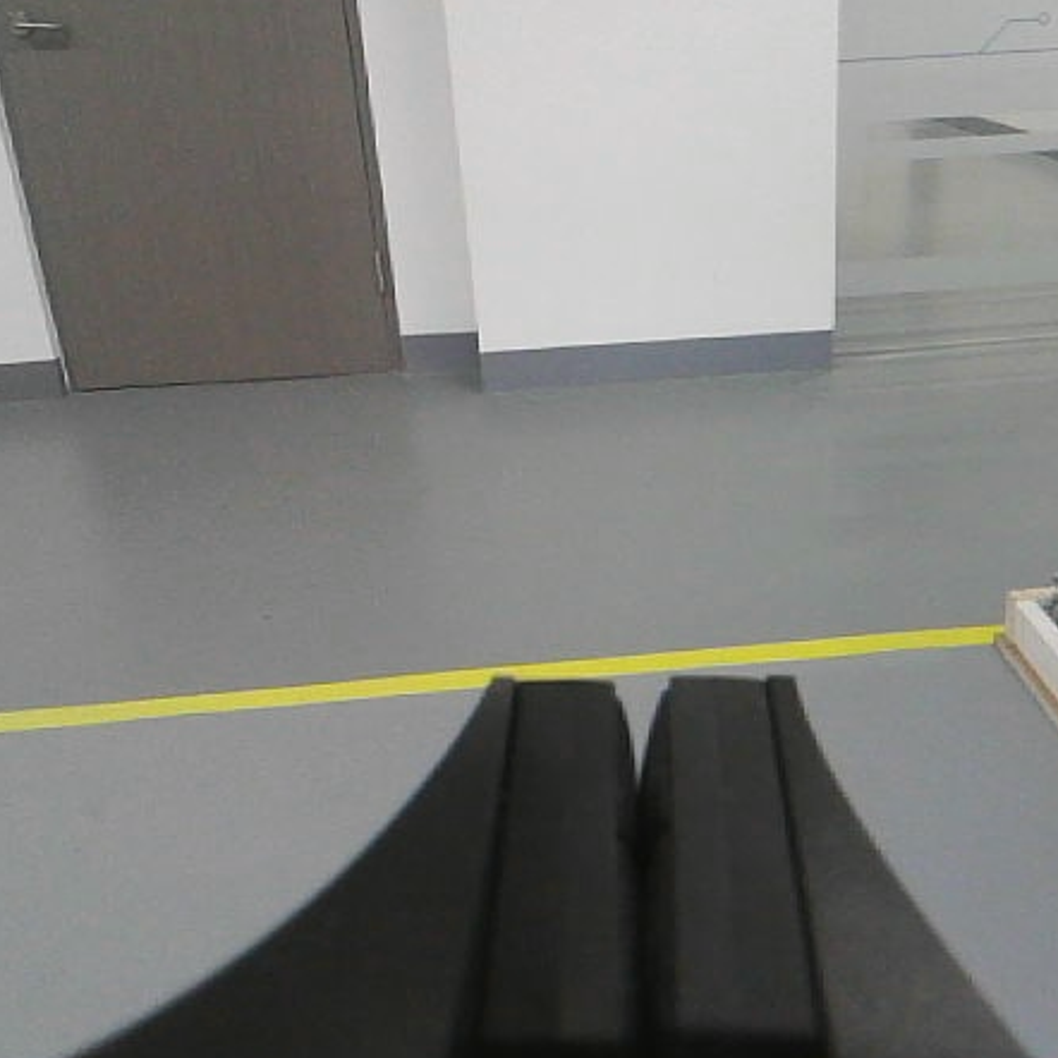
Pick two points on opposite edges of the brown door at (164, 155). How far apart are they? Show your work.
Physical size ≈ 89.9 cm
Opposite edges: (21, 174), (372, 128)
Size in pixels = √((372 - 21)² + (174 - 128)²) = 354 px
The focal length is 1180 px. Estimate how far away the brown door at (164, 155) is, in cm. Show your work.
Distance from the camera = focal length × physical size / size in pixels = 1180 × 89.9 / 354 = 299.7 cm
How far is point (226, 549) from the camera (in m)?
2.315
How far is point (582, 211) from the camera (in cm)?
300.2
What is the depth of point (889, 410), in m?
2.855
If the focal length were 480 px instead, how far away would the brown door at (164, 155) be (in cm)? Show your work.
Distance from the camera = focal length × physical size / size in pixels = 480 × 89.9 / 354 = 121.9 cm
